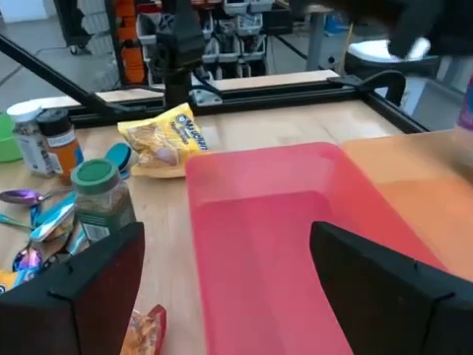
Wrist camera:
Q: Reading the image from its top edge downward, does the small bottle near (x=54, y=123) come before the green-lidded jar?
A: yes
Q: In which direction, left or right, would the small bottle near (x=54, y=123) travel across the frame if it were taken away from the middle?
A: left
